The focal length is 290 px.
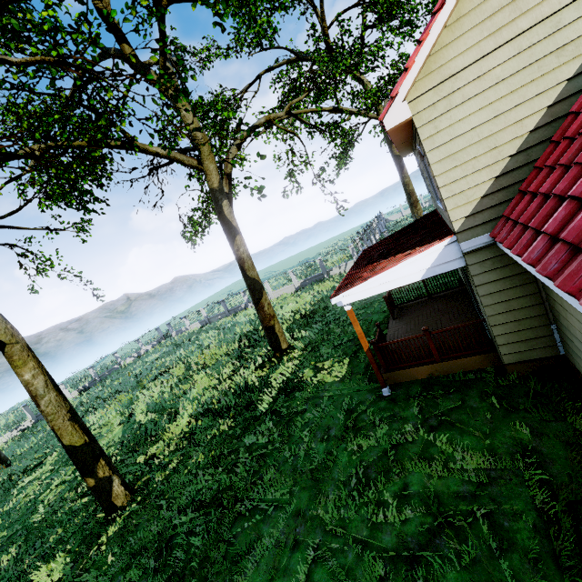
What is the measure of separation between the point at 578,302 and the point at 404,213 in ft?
168

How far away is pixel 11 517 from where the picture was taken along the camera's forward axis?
11.4m

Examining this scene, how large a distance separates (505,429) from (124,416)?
62.0 feet

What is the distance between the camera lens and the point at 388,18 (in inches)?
1115

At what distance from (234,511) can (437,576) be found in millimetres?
4464

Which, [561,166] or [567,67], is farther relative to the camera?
[567,67]

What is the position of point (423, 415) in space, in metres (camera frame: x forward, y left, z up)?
(6.86, -3.12, -2.92)

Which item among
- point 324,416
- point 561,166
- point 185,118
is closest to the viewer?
point 561,166

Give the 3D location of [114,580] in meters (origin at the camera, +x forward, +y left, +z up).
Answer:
(6.47, 3.93, -6.44)

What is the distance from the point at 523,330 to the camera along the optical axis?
627 cm

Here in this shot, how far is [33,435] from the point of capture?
22.5 m

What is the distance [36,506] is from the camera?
11508 millimetres

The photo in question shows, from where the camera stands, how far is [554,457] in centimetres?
475

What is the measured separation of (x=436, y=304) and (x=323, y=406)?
5915mm

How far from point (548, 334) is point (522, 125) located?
416 cm

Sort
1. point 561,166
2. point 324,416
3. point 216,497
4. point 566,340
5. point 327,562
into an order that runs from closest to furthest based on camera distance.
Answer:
1. point 561,166
2. point 327,562
3. point 566,340
4. point 216,497
5. point 324,416

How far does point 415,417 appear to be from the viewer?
22.6 feet

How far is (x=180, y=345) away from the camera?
3022 centimetres

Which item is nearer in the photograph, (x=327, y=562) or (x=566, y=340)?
(x=327, y=562)

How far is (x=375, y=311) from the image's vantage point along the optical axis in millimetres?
14523

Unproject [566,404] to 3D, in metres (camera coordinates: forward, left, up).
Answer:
(5.35, -5.07, -2.08)

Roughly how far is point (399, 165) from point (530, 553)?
102 ft

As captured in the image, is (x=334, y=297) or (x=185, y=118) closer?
(x=334, y=297)
